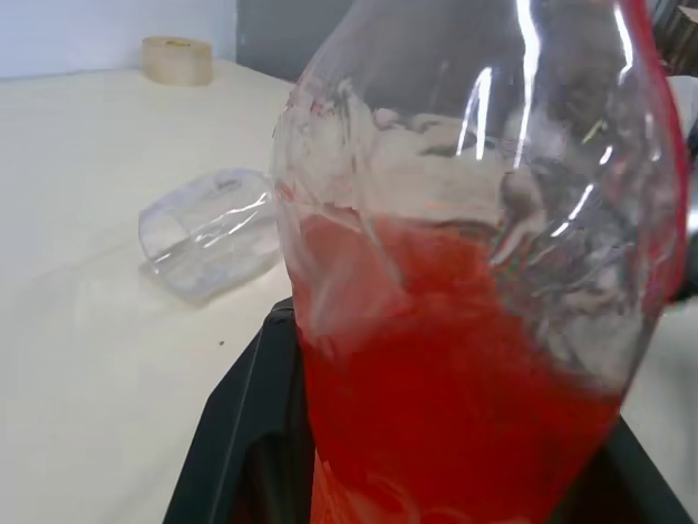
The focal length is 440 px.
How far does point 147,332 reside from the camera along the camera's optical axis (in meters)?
0.254

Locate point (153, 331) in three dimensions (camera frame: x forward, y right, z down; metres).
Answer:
(0.255, -0.114, 0.041)

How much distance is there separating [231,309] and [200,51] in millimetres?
517

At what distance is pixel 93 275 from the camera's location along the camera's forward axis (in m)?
0.284

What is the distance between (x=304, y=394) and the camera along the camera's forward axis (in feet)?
0.220

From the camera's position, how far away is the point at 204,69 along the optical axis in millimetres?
665

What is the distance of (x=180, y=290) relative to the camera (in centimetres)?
28.5

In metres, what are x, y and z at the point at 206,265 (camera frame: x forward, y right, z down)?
(0.306, -0.099, 0.003)

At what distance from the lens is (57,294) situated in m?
0.266

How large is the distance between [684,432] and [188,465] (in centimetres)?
29.1

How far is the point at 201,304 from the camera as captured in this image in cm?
27.8

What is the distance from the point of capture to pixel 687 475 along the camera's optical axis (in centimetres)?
22.5

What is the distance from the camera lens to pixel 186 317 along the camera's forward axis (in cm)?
26.8

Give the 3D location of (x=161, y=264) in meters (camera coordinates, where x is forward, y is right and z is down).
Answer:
(0.301, -0.129, 0.002)
